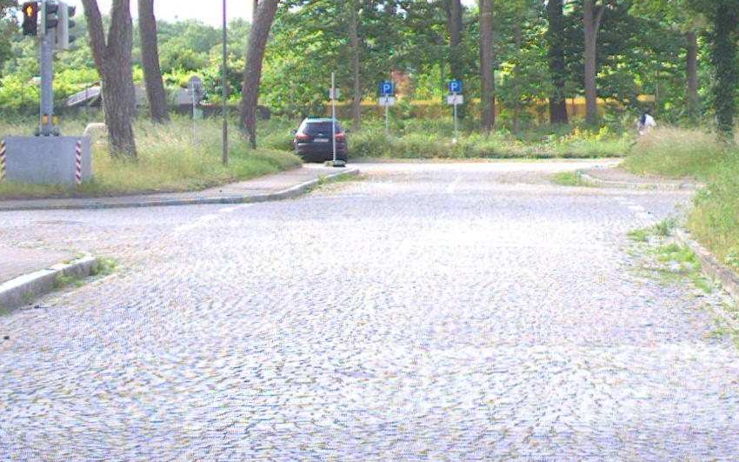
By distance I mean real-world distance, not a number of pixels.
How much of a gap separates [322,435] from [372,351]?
4.66 meters

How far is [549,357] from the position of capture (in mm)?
17861

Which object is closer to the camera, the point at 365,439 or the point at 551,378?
the point at 365,439

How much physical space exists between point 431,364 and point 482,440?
12.9 feet

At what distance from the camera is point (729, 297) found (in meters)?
25.5

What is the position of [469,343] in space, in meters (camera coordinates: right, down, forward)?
(0.63, 0.71, 19.05)

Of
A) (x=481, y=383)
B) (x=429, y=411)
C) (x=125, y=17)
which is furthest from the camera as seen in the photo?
(x=125, y=17)

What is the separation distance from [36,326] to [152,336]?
1.90 metres

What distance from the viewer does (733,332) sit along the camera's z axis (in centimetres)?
2074

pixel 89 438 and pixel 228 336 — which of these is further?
pixel 228 336

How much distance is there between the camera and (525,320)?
21.2 m

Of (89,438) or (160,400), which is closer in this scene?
(89,438)

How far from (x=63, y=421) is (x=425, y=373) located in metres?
2.83

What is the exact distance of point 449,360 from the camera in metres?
17.5

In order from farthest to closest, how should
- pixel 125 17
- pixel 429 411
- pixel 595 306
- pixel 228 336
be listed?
pixel 125 17, pixel 595 306, pixel 228 336, pixel 429 411

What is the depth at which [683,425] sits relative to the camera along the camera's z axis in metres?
14.1

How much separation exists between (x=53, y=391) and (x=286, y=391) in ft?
4.37

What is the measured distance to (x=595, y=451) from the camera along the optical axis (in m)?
13.1

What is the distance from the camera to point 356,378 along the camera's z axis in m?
16.4

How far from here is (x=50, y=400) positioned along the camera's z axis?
15.8 metres

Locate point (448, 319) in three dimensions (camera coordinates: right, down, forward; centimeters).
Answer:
(56, 63, 2118)

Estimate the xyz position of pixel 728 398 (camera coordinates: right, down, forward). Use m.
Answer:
(1.86, 0.86, 15.40)

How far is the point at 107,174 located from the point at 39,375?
118ft
